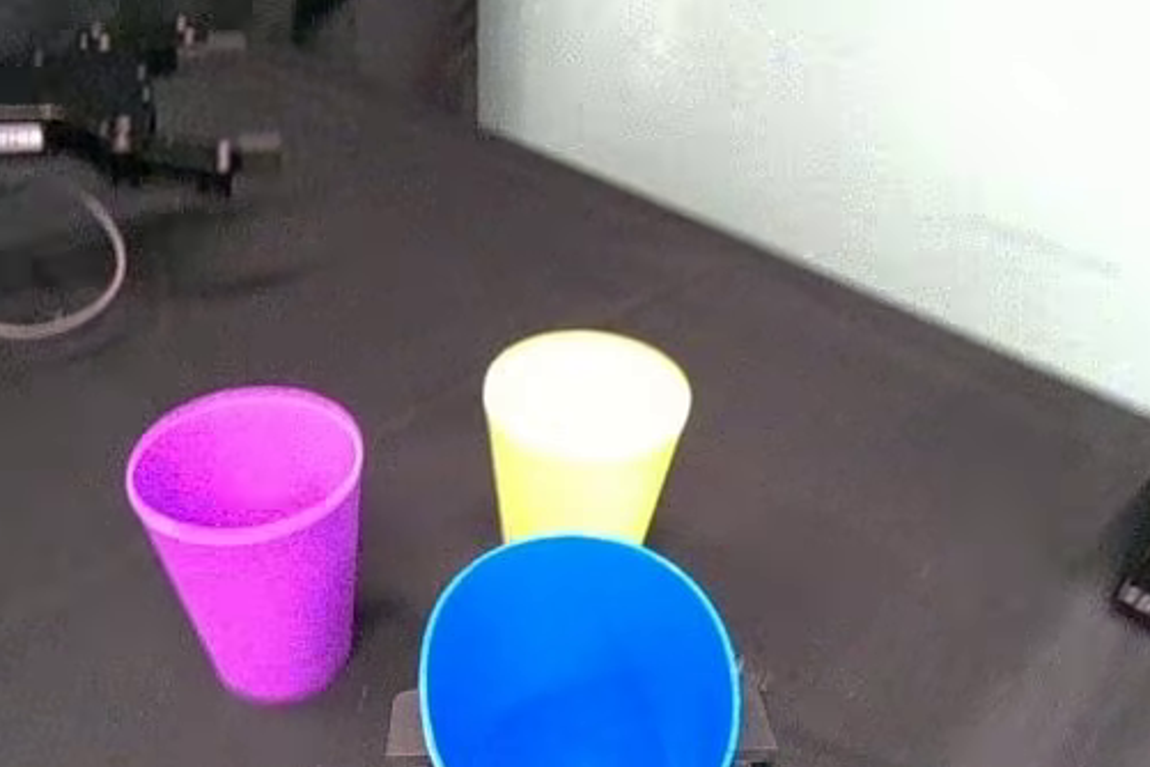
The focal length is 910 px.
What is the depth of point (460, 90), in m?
0.937
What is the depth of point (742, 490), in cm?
37.4
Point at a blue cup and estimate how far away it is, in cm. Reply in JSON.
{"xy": [579, 673], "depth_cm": 19.3}
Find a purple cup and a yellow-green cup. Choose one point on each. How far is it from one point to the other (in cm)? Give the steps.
Purple cup: at (246, 478), depth: about 28.6 cm
Yellow-green cup: at (584, 405), depth: about 28.4 cm
Gap across the image: about 10.9 cm
Depth gap = 28.6 - 28.4 = 0.2 cm
Total distance = sqrt(gap across the image^2 + depth gap^2) = sqrt(10.9^2 + 0.2^2) = 10.9 cm
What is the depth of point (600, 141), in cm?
99.0
